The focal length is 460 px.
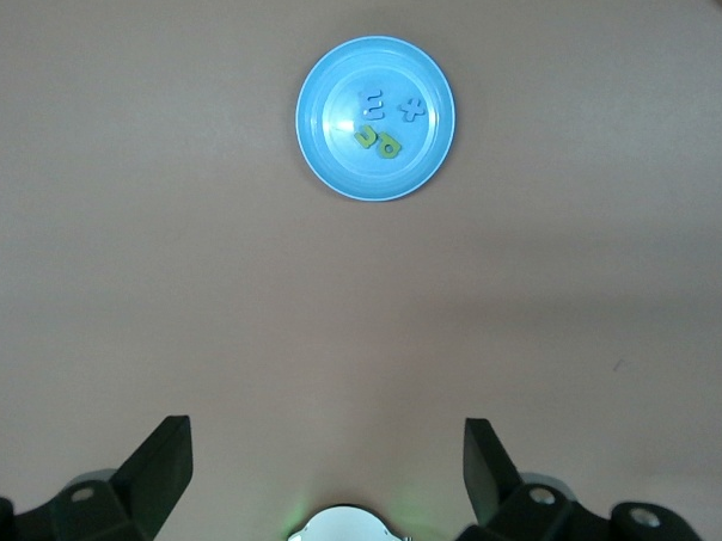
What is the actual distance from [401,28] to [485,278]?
0.343 metres

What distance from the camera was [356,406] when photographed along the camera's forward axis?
0.687 meters

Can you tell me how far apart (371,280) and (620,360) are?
0.370 metres

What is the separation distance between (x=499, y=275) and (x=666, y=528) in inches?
22.01

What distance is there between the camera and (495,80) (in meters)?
0.583

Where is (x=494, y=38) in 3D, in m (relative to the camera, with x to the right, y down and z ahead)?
(0.165, -0.288, 0.573)

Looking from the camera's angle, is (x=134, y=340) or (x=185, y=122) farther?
(x=134, y=340)

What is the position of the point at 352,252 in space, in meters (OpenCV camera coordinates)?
(-0.013, -0.025, 0.639)

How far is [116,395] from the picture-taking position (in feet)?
2.313

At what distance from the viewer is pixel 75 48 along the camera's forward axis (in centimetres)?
60.0

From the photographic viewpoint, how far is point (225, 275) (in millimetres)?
655

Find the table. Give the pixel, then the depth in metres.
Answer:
[329,437], 0.700 metres

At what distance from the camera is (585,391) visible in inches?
26.14

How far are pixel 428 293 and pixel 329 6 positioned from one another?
1.286 ft

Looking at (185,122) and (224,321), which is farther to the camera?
(224,321)

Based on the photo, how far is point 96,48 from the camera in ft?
1.966

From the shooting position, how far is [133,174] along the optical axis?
2.073 ft
